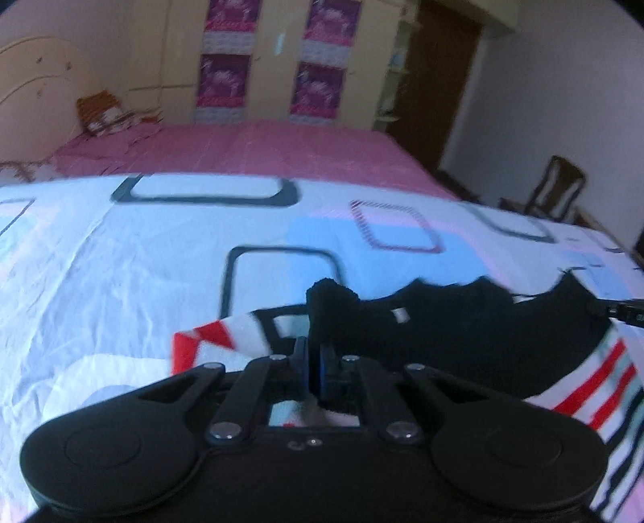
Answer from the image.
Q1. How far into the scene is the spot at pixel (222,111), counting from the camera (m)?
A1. It's 2.03 metres away.

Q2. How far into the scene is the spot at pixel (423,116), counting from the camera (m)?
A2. It's 2.81 metres away.

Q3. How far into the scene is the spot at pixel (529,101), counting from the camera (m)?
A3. It's 1.90 metres away.

